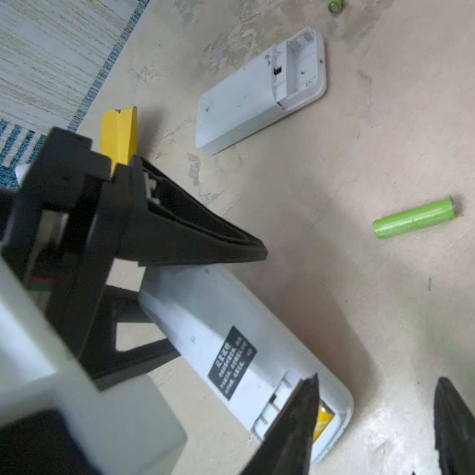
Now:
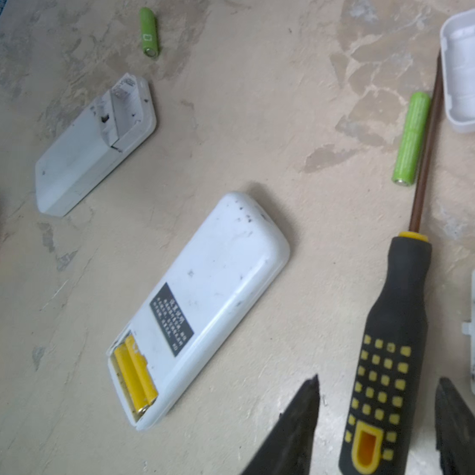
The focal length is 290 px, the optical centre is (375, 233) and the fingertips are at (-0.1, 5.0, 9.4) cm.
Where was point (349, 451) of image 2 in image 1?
out of view
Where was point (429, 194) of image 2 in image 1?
out of view
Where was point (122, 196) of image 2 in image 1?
[273, 155]
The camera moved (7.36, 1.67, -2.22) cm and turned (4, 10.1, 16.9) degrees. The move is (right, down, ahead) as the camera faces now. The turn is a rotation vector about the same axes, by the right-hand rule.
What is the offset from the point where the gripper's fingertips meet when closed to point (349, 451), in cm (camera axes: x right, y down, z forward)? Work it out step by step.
Match in image 1: out of view, so can't triangulate
Depth by eye ≈ 10.8 cm
Right of the camera ≈ -1.0 cm
Down from the camera ≈ 7.6 cm
From the fingertips = (right, down, depth) - fingertips = (-1.0, 7.6, 10.8) - (-0.1, 5.0, 9.4) = (-0.9, 2.6, 1.4) cm
Would the fingertips close on that exact spot? no
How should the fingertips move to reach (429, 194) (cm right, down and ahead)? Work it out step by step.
Match in image 1: out of view, so can't triangulate
Depth by eye ≈ 14.2 cm
Right of the camera = (x - centre x) * depth / focal length = (429 - 375) * 14.2 / 290 = 2.6 cm
Down from the camera = (y - centre y) * depth / focal length = (194 - 233) * 14.2 / 290 = -1.9 cm
From the fingertips = (right, down, depth) - fingertips = (2.6, -1.9, 14.2) - (-0.1, 5.0, 9.4) = (2.7, -6.9, 4.8) cm
Would the fingertips close on that exact spot? no
